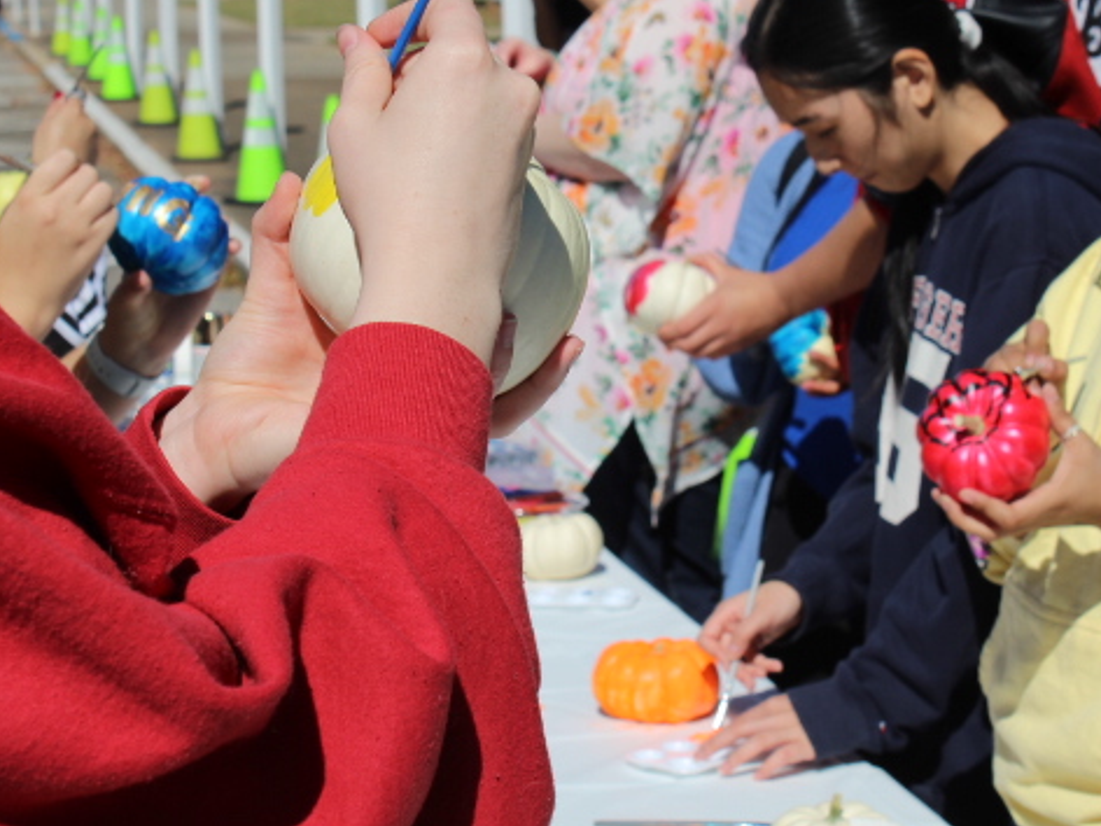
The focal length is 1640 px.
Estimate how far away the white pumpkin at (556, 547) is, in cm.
320.5
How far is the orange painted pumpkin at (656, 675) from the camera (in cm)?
254.3
